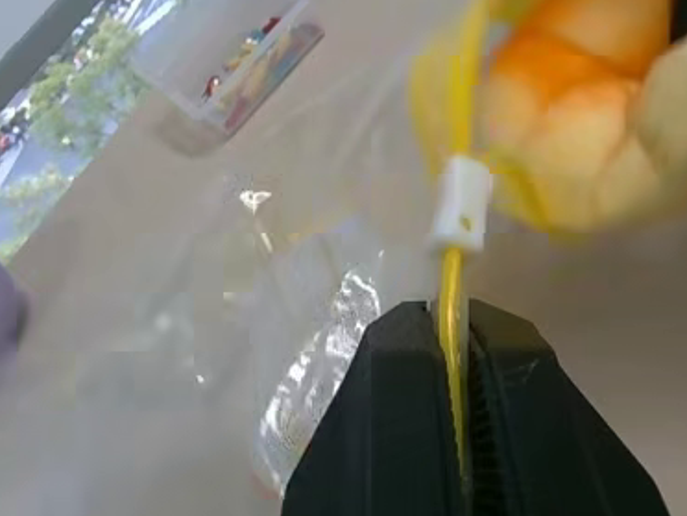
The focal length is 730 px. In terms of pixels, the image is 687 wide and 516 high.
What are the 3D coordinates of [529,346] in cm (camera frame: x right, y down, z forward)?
(2.0, 0.9, 7.7)

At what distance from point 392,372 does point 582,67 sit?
8.1 centimetres

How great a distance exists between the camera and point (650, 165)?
11.4 centimetres

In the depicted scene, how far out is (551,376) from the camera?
7.2 centimetres

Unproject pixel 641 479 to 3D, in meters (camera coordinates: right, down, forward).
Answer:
(0.027, 0.020, 0.064)

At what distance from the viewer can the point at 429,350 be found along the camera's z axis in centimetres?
7.7

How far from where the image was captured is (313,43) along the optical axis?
386 mm

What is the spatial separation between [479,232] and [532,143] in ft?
0.132

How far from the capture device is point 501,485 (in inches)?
2.48

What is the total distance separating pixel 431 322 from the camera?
8.4 centimetres

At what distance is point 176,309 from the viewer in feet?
0.938

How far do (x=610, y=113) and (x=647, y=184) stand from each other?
14 millimetres

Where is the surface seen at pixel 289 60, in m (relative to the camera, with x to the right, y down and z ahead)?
(-0.028, -0.103, 0.385)

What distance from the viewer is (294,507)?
0.211 feet

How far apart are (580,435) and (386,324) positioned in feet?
0.084

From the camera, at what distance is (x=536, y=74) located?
13.1 centimetres
